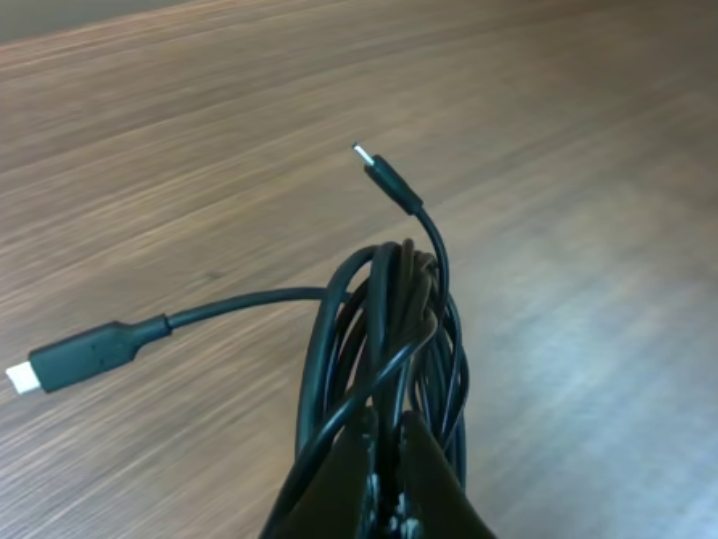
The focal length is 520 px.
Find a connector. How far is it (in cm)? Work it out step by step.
Position in the image: (71, 361)
Endpoints: (82, 332), (97, 374)
Span in pixels = √((97 − 82)² + (374 − 332)²) = 45 px
Physical span ≈ 2.3 cm
Depth = focal length × physical span ÷ span in pixels = 520 × 2.3 ÷ 45 = 26.6 cm
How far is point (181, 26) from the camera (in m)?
0.370
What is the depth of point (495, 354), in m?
0.314
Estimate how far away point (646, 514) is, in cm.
29.2
